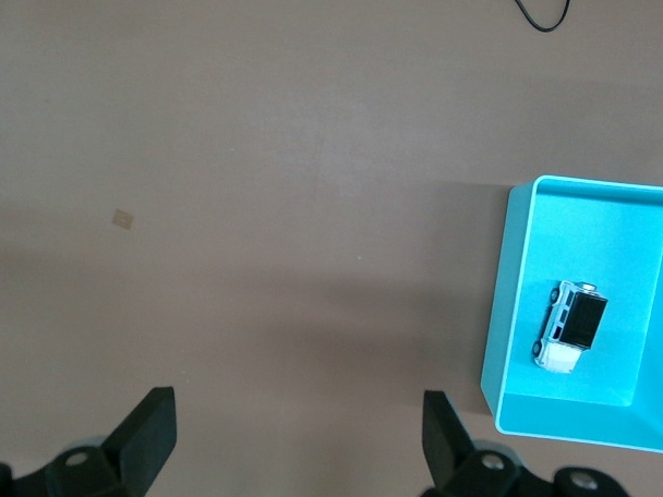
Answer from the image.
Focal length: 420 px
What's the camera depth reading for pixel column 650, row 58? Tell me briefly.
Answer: Depth: 554mm.
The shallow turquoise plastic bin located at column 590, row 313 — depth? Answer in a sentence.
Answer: The camera is 543mm from the shallow turquoise plastic bin located at column 590, row 313.
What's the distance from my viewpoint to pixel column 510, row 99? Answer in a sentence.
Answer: That's 570mm.
